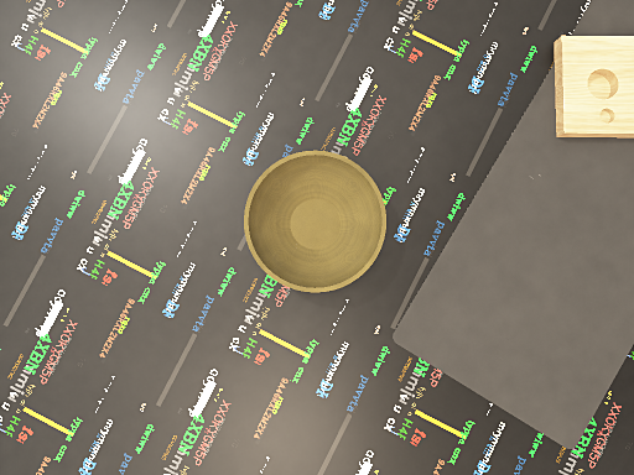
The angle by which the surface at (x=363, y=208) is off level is 43 degrees.
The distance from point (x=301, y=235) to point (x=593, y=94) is 323 millimeters.
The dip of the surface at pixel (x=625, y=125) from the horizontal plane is 0 degrees.
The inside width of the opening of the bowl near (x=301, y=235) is 119 millimeters.
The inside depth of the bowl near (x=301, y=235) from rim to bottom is 35 millimeters.
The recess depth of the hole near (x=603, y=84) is 10 millimeters.
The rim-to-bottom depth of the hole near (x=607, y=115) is 5 millimeters.
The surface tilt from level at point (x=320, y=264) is 36 degrees.
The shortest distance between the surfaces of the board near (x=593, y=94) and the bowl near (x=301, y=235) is 194 millimeters.
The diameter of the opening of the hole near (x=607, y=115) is 14 millimeters.
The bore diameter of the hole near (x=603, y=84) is 30 millimeters.
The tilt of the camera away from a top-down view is 3 degrees.
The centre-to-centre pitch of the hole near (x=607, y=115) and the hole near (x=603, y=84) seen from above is 31 millimeters.
